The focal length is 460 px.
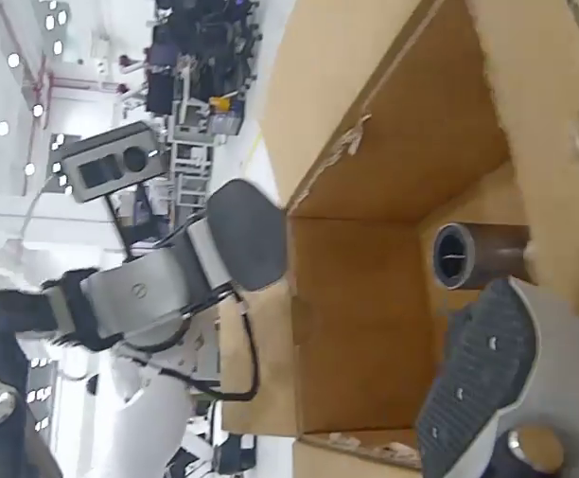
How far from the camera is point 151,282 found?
0.828 feet

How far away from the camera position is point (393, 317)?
51.2 centimetres

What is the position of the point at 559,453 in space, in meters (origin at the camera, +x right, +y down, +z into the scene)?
(0.041, 0.033, 0.069)

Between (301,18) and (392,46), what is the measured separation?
157mm

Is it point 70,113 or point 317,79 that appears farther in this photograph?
point 70,113

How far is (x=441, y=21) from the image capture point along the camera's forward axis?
257 mm

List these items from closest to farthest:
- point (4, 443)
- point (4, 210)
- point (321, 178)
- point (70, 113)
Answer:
point (4, 443) → point (321, 178) → point (4, 210) → point (70, 113)

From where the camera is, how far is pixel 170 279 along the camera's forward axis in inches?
9.97

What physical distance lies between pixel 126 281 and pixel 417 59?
218mm

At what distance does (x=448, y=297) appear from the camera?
1.566 feet

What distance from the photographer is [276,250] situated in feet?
0.756

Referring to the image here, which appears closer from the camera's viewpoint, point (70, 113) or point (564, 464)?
point (564, 464)

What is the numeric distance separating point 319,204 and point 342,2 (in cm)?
20.1

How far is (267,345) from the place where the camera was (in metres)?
0.504

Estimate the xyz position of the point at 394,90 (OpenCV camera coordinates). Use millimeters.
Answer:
(67, -97, 311)

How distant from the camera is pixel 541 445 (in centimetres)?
7.0

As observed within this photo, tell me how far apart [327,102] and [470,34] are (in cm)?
13.4
